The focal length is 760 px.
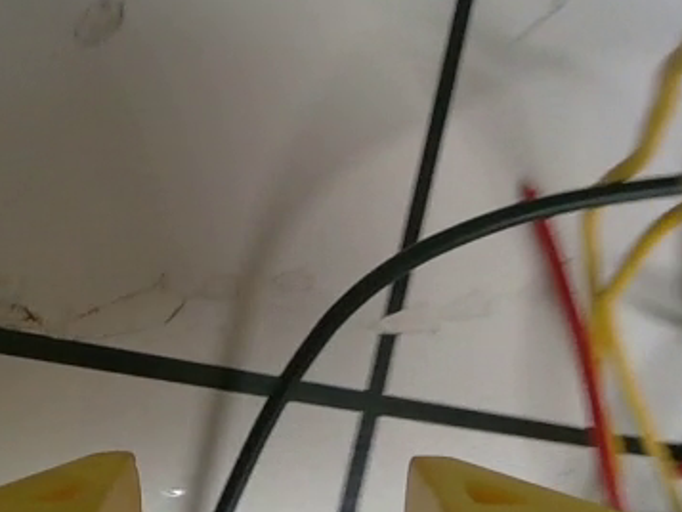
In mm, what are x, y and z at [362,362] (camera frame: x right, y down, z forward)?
(3, 19, 138)

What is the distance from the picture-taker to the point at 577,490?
6.41 inches

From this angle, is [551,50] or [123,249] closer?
[123,249]

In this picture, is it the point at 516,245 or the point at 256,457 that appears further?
the point at 516,245

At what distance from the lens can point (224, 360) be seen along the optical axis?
12.7cm

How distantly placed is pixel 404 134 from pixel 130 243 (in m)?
0.053

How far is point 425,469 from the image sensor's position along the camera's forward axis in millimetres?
89

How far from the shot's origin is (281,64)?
0.126 metres

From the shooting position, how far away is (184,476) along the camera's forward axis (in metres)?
0.126

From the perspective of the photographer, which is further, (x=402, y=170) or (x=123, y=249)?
(x=402, y=170)

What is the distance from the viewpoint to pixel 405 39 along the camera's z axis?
0.445 feet

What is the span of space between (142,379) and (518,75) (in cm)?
8.9

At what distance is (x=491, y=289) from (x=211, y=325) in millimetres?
56

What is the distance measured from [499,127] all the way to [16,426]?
0.100 m

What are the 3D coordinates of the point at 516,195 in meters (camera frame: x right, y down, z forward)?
(0.033, -0.012, 0.149)

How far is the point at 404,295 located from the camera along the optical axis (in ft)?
0.461

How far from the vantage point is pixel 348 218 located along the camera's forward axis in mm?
134
